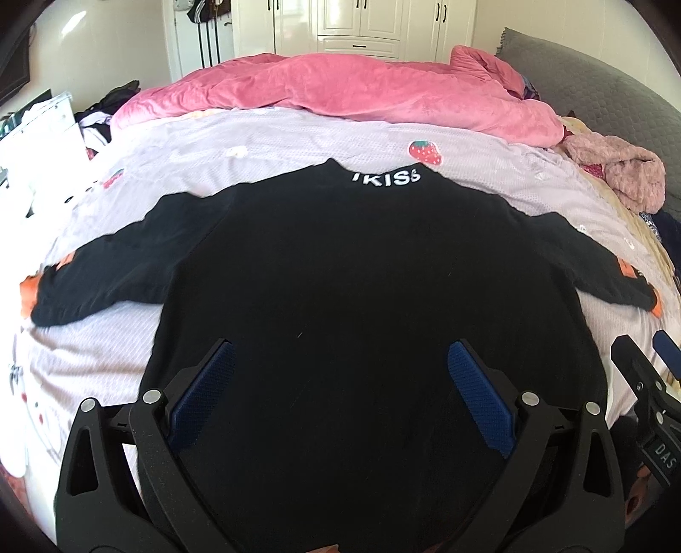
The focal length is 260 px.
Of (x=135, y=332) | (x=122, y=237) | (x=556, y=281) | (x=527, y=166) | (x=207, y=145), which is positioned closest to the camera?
(x=135, y=332)

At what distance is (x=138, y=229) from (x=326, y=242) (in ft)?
0.77

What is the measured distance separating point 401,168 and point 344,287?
209mm

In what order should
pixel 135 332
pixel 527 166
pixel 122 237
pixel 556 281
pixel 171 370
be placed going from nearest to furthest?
1. pixel 171 370
2. pixel 135 332
3. pixel 556 281
4. pixel 122 237
5. pixel 527 166

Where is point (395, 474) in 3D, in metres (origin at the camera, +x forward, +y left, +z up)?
(0.122, -0.034, -0.125)

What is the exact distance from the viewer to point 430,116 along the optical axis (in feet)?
1.49

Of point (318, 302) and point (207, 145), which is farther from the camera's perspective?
point (207, 145)

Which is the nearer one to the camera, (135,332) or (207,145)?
(135,332)

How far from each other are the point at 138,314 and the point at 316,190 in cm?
23.9

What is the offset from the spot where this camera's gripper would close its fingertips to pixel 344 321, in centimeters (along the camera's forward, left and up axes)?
(6.5, -0.3, -0.3)

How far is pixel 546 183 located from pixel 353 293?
49.1 centimetres

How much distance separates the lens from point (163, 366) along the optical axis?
15.1 centimetres

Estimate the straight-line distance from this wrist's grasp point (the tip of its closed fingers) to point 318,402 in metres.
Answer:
0.06

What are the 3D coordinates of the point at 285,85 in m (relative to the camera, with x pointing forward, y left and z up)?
(0.512, 0.132, 0.451)

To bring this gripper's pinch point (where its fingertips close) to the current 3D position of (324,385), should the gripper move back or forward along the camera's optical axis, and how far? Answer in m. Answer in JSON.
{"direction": "forward", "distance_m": 0.033}

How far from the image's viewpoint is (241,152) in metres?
0.38

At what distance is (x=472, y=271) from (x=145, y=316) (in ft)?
1.02

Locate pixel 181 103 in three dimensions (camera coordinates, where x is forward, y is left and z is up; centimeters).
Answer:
(56.3, 47.8, 50.8)

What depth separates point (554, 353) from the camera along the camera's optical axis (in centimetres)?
17.2

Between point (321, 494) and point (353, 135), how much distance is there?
1.609 feet

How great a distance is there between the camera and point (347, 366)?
0.568 ft

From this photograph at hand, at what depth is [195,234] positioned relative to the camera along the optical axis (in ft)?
0.79

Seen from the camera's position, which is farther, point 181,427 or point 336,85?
point 336,85

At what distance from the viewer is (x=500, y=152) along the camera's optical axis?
440mm

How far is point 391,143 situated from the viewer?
0.41 metres

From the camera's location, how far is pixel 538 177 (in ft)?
1.34

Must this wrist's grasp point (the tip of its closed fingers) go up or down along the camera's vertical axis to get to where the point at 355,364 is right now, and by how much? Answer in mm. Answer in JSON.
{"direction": "down", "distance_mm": 30}
